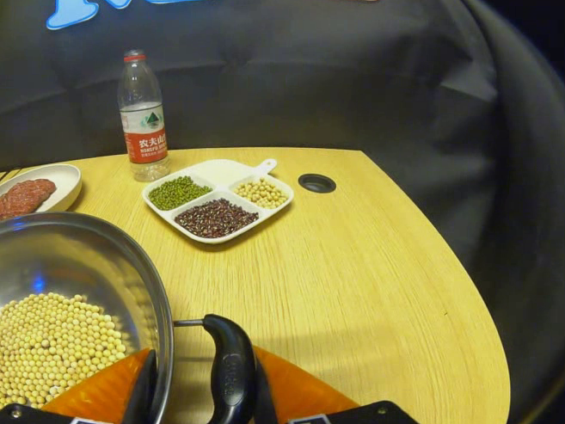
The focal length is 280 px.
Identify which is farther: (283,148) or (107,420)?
(283,148)

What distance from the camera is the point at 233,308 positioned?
21.3 centimetres

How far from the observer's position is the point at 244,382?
98 mm

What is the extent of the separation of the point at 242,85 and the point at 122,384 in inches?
19.92

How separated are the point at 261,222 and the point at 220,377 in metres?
0.230

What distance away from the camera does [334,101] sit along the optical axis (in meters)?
0.492

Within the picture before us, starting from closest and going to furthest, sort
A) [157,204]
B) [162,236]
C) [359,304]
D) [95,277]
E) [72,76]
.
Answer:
[95,277] < [359,304] < [162,236] < [157,204] < [72,76]

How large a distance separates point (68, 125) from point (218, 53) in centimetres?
33.8

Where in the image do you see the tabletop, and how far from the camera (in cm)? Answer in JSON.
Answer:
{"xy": [373, 267], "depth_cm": 27.4}

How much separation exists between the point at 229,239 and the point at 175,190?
0.447 ft

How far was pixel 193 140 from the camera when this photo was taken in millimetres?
493

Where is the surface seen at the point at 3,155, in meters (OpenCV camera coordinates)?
(-0.613, -0.183, 0.379)

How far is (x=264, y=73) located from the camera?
0.445m

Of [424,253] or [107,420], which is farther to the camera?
[424,253]

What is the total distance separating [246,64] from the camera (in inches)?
16.91

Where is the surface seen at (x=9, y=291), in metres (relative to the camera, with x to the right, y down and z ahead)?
(-0.250, 0.083, 0.153)

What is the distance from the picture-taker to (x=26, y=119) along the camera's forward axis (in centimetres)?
36.1

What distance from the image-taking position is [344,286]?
248 millimetres
